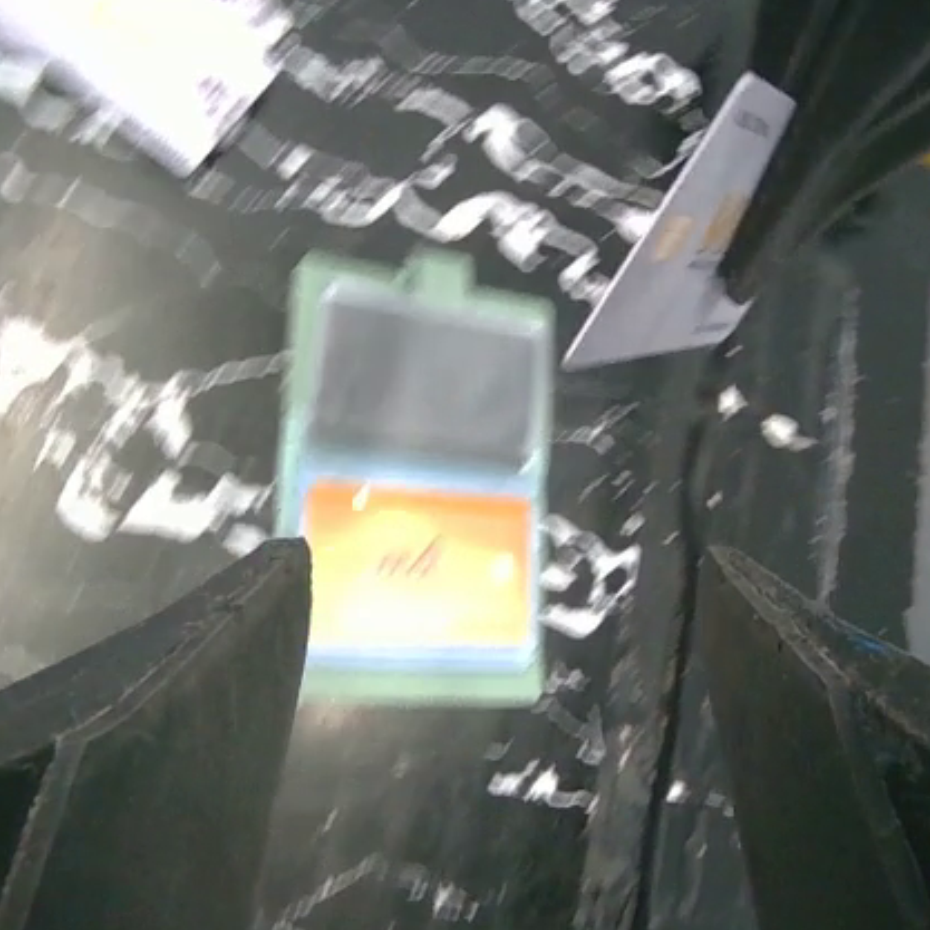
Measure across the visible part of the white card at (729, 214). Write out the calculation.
Actual span ≈ 5.3 cm
Edge pixels: (639, 358), (793, 113)
Span in pixels = sqrt((793 - 639)^2 + (358 - 113)^2) = 289 px
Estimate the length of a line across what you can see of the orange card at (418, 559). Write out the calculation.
Actual span ≈ 5.7 cm
Edge pixels: (418, 489), (418, 647)
Span in pixels = 647 - 489 = 158 px
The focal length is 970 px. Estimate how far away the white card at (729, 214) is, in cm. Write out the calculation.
Distance from the camera = focal length * actual span / span in pixels = 970 * 5.3 / 289 = 17.8 cm
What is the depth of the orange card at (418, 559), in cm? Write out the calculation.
Distance from the camera = focal length * actual span / span in pixels = 970 * 5.7 / 158 = 35.0 cm
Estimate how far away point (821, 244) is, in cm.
47.7
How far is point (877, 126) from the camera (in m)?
0.172
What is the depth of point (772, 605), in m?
0.111
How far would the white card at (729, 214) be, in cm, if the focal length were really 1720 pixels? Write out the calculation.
Distance from the camera = focal length * actual span / span in pixels = 1720 * 5.3 / 289 = 31.5 cm
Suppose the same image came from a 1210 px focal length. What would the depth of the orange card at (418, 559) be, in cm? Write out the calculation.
Distance from the camera = focal length * actual span / span in pixels = 1210 * 5.7 / 158 = 43.7 cm
